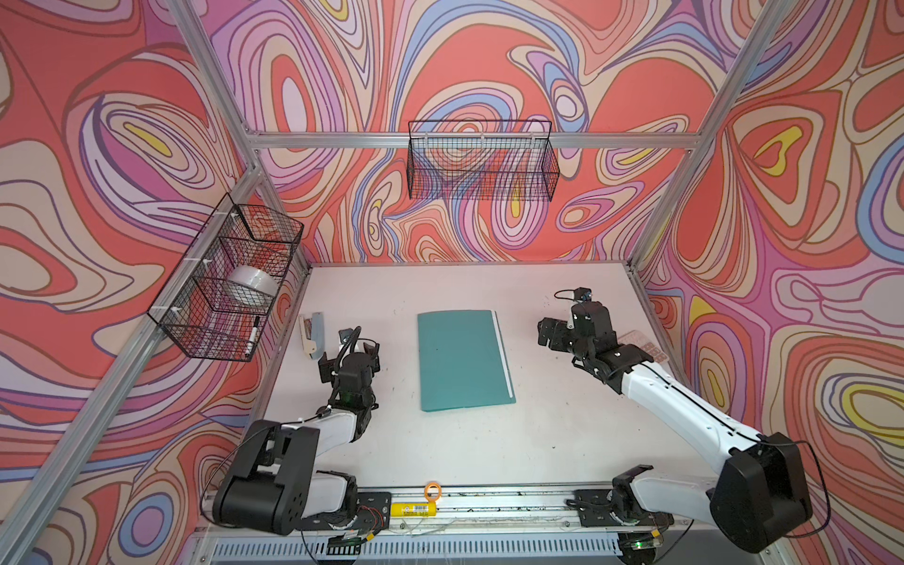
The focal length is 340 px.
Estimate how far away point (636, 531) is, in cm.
74.0
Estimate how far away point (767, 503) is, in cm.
40.5
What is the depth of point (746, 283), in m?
0.80
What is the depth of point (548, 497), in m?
0.79
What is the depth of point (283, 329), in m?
1.11
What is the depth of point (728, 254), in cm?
84.8
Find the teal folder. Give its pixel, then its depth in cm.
(464, 361), 97.9 cm
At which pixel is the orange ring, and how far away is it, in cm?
(430, 484), 77.4 cm
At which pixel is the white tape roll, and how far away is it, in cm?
(260, 279), 77.2 cm
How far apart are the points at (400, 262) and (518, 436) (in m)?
0.73
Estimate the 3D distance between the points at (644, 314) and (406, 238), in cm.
82.4
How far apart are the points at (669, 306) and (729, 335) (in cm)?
26.1
